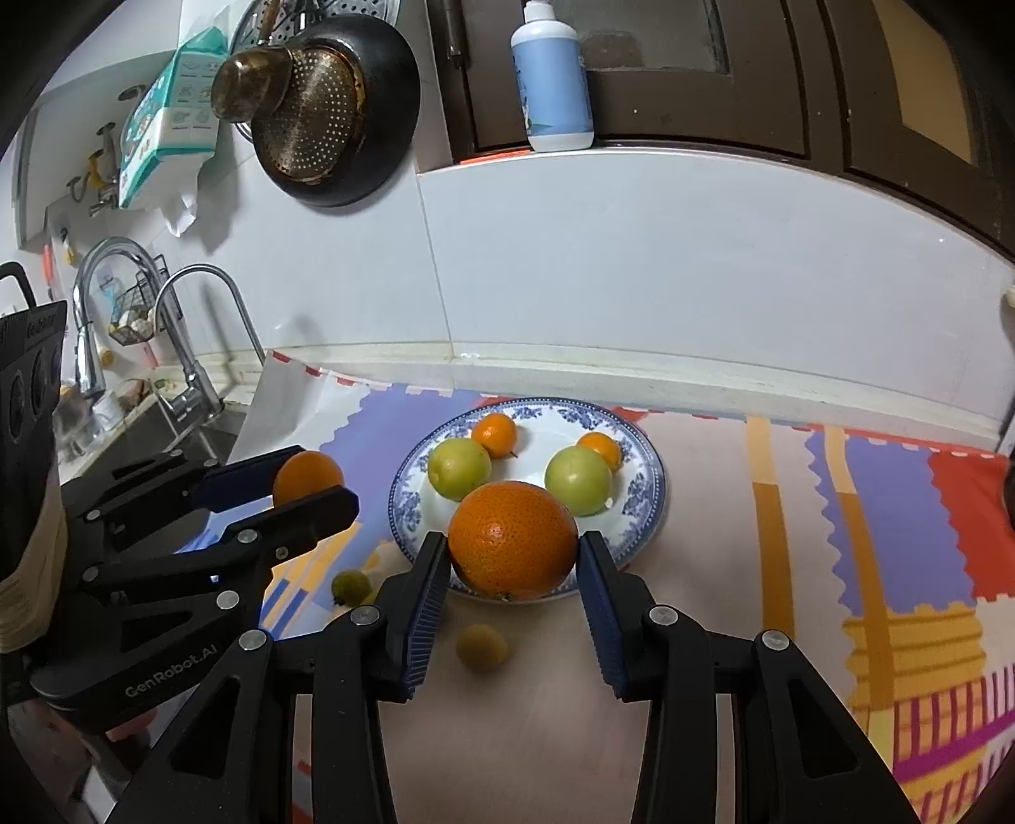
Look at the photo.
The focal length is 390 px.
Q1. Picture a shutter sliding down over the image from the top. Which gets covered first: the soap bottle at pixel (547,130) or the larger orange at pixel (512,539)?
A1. the soap bottle

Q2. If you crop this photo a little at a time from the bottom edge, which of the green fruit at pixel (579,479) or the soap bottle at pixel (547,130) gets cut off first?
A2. the green fruit

